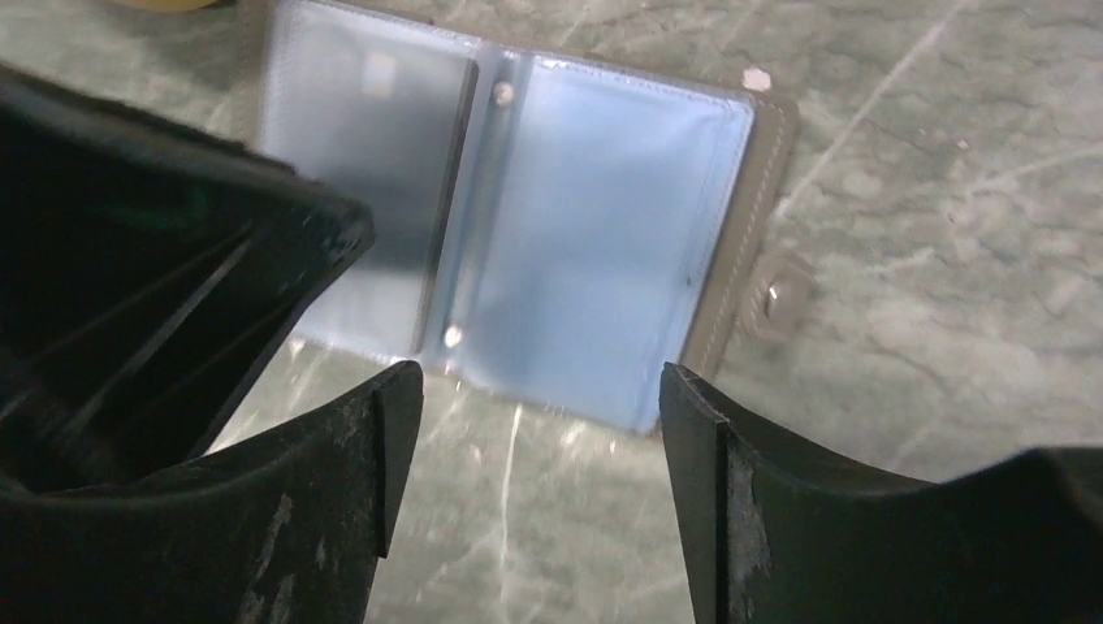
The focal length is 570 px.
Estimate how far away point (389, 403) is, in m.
0.136
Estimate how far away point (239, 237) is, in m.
0.107
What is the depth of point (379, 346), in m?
0.186
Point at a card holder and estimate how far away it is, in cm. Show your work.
Pixel: (565, 176)
Edges: (471, 381), (547, 52)
Span in pixels = sqrt((547 - 471)**2 + (381 - 52)**2) = 338 px
Physical span ~ 10.2 cm
Depth = focal length * physical span / span in pixels = 570 * 10.2 / 338 = 17.2 cm
